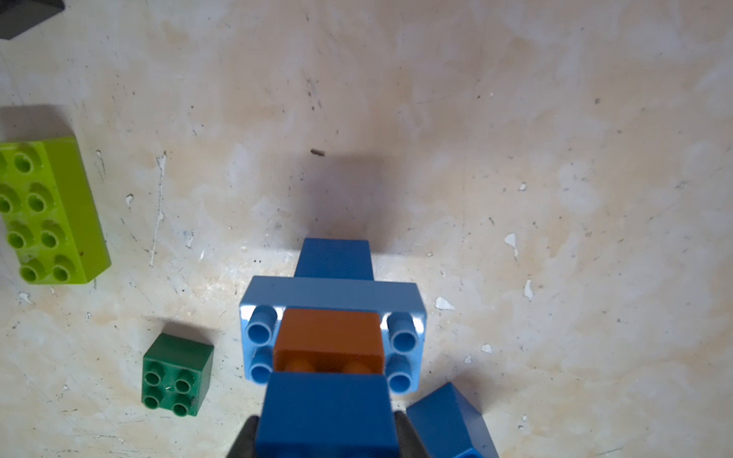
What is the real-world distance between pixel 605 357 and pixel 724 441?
93 mm

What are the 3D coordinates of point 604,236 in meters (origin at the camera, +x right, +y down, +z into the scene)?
(0.108, 0.004, 0.175)

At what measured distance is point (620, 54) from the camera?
14.9 centimetres

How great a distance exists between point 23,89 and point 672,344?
0.335m

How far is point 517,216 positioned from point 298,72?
4.54 inches

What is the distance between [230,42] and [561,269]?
0.179m

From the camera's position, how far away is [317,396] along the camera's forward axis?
0.272 ft

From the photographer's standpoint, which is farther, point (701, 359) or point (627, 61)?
point (701, 359)

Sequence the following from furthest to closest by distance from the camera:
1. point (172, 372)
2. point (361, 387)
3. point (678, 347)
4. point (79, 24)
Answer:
1. point (678, 347)
2. point (172, 372)
3. point (79, 24)
4. point (361, 387)

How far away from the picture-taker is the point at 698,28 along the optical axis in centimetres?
14.8

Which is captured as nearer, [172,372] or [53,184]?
[53,184]

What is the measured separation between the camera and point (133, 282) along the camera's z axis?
171 millimetres

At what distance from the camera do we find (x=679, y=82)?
0.506 ft

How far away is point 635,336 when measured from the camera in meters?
0.194

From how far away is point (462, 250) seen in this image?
6.84 inches

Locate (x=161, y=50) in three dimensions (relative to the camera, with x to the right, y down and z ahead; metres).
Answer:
(-0.087, -0.070, 0.137)

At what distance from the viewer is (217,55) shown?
0.139 meters
